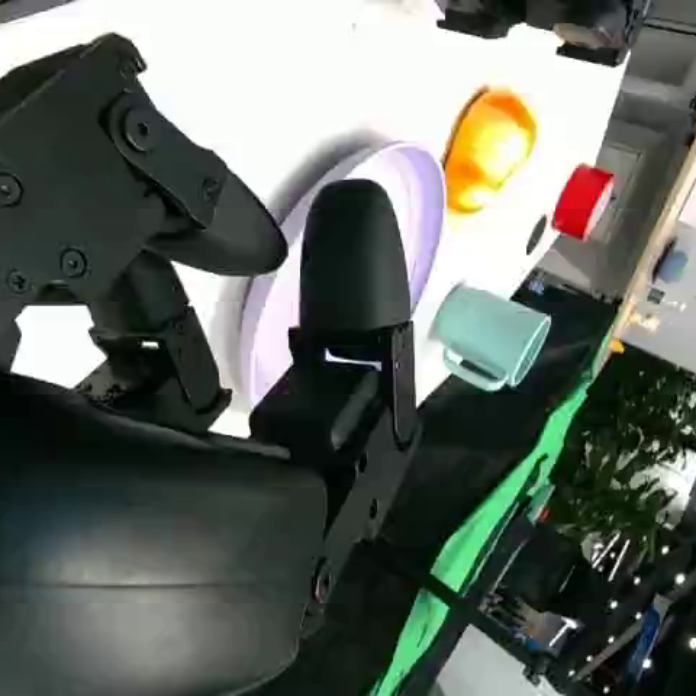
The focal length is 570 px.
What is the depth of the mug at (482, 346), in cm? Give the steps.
Physical size ≈ 9.1 cm
Opposite edges: (469, 383), (502, 298)
Apparent size = sqrt((502 - 469)^2 + (383 - 298)^2) = 91 px
Distance from the camera = focal length * physical size / apparent size = 570 * 9.1 / 91 = 57.0 cm
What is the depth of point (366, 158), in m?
0.285
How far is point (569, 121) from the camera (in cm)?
62.3
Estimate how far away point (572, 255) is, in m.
2.214
